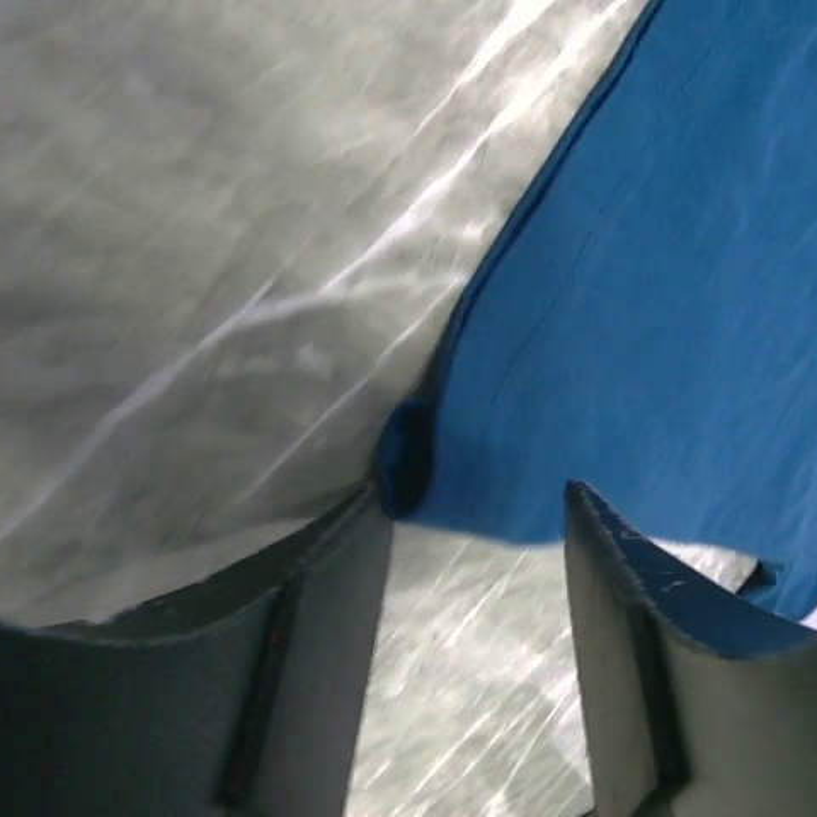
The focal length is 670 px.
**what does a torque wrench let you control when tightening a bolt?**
how much torque is applied

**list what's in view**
A piece of blue fabric, a pale wrinkled surface with shiny streaks, and two dark gripper fingers.

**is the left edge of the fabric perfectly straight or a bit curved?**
a bit curved

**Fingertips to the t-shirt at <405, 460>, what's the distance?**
approximately 0.017 meters

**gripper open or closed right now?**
open

